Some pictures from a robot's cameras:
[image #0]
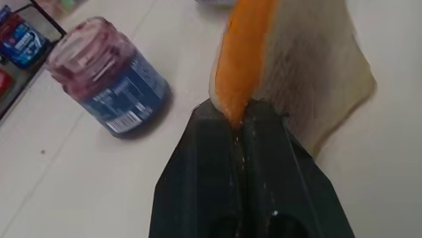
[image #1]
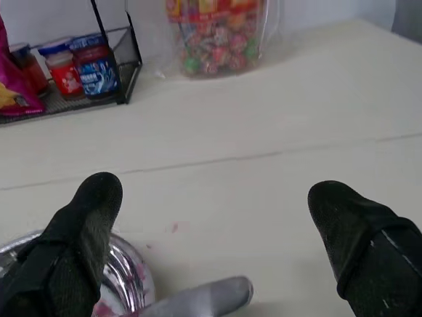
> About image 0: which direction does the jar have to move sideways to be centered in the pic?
right
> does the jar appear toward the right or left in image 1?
left
